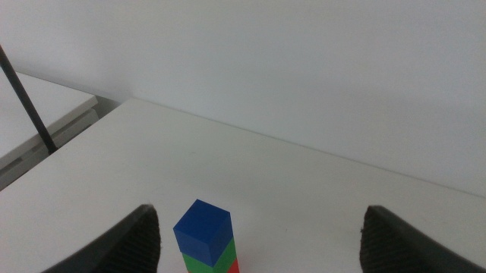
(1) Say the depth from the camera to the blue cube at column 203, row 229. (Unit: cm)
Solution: Maybe 38.9 cm.
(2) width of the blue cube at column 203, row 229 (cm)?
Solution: That'd be about 6.3 cm.
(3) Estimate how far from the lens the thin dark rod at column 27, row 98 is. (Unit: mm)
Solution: About 750 mm.
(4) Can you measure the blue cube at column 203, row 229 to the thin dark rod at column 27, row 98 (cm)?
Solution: 58.6 cm
